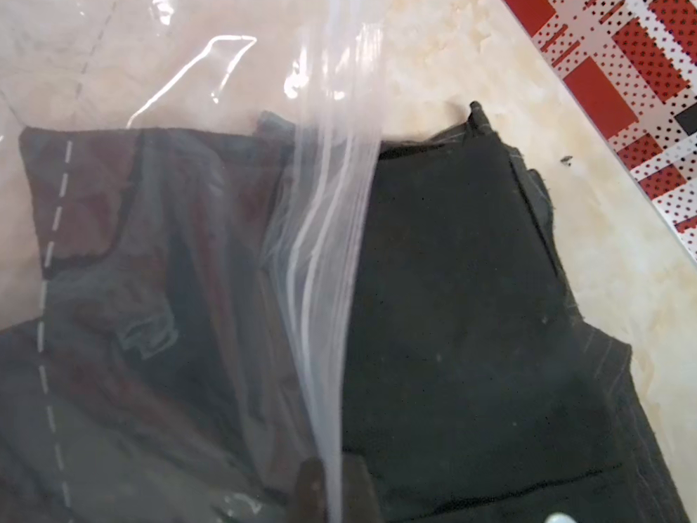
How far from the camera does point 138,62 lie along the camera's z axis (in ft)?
0.708

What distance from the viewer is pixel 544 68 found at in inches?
14.28

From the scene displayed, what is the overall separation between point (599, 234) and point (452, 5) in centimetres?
18.4

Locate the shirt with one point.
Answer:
(462, 308)

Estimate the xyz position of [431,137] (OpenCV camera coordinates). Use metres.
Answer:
(0.050, -0.072, 0.286)

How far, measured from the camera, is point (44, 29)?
7.90 inches

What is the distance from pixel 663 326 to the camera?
320mm

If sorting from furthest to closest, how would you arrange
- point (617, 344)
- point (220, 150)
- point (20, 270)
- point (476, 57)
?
point (476, 57)
point (617, 344)
point (220, 150)
point (20, 270)

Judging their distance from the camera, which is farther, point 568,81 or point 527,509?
point 568,81

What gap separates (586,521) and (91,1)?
0.959ft

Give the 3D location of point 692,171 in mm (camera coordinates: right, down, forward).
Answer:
(288, -73, 407)

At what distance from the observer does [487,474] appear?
0.170 metres

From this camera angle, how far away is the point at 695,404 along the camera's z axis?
30.7 centimetres

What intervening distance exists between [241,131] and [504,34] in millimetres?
239

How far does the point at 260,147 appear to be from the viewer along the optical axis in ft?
0.731

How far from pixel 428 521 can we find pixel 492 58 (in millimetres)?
290

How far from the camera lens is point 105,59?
209mm

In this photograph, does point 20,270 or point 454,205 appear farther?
point 454,205
